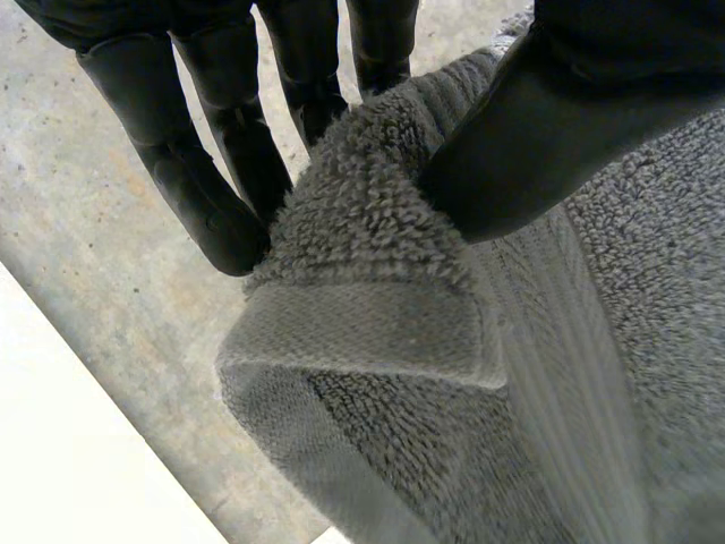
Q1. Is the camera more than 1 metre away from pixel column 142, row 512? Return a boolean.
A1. False

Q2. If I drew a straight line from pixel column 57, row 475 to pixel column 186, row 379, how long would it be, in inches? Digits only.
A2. 7.5

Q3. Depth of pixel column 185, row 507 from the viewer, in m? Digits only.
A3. 0.628

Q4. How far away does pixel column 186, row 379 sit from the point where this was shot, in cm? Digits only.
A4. 66.7

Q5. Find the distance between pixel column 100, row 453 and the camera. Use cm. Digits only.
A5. 59.1

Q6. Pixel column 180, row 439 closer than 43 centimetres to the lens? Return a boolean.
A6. False

